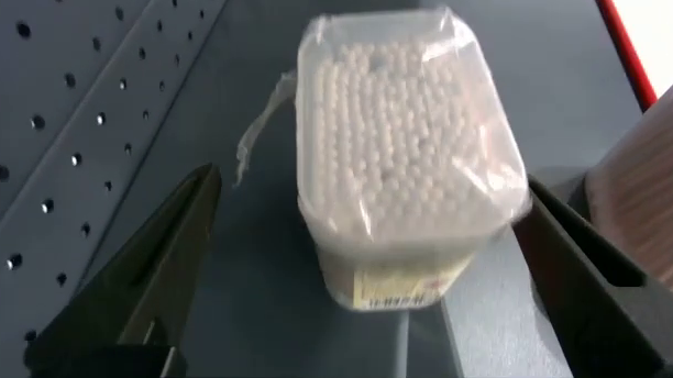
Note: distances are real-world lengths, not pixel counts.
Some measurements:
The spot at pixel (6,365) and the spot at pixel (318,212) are 161 mm apart.
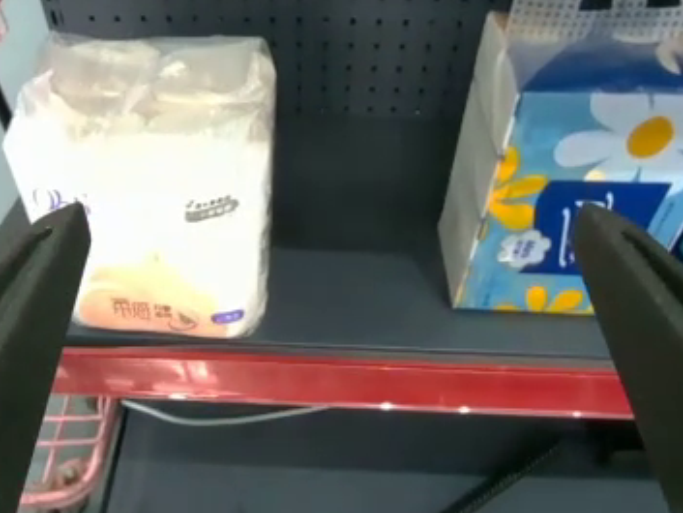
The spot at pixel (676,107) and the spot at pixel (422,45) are 288 mm apart.
